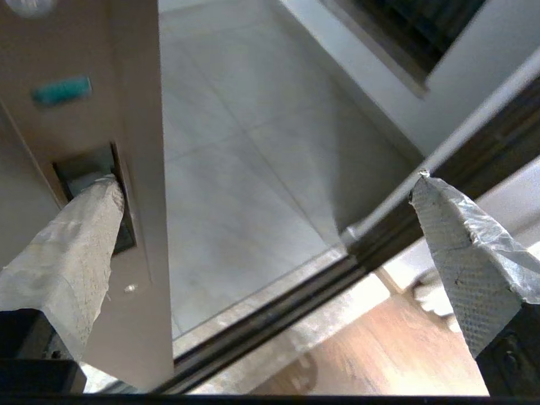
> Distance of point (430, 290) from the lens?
1.16 meters
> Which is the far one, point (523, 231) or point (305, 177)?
point (305, 177)
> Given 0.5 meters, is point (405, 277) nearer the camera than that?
nope
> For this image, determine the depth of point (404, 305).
1.23 meters
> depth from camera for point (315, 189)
1.46 meters
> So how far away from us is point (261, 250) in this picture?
1.28 meters
